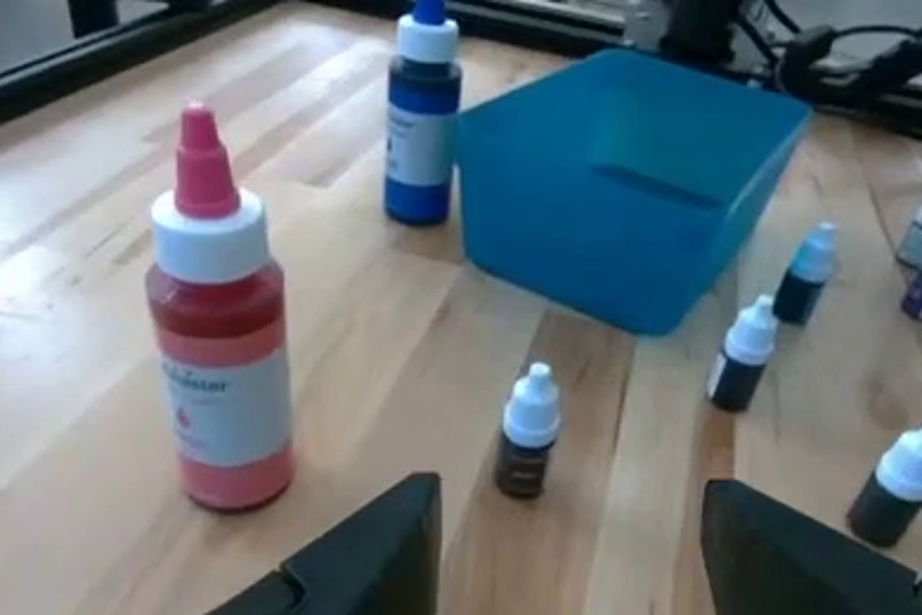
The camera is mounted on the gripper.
If the picture were rotated 90 degrees to the right, would the blue-tipped bottle at pixel (424, 69) sit below or above the red-capped small plastic bottle at pixel (213, 273)?
Below
In a left-right flipped copy of this image, is the blue-tipped bottle at pixel (424, 69) to the right or left of the gripper?
Right
Which direction, right or left, would you tug the red cap at pixel (204, 166) to get it nearer the middle of the image?
Right
If the red-capped small plastic bottle at pixel (213, 273) and the blue-tipped bottle at pixel (424, 69) were towed in a line straight toward the camera, would the red-capped small plastic bottle at pixel (213, 273) be in front?
Yes
Scrolling through this picture from its lower end, which of the red cap at pixel (204, 166) or the red-capped small plastic bottle at pixel (213, 273) do you come across first?
The red-capped small plastic bottle
